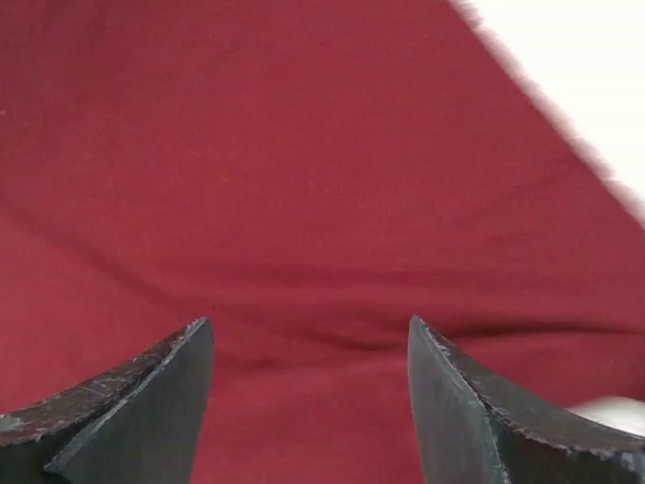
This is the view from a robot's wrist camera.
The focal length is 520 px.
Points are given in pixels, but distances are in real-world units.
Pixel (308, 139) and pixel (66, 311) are 206mm apart.
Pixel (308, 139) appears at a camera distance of 315mm.
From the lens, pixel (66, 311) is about 356mm away.
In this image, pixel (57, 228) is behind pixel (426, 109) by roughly 67mm.
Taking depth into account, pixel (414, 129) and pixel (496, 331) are 122mm apart.
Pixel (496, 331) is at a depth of 276mm.
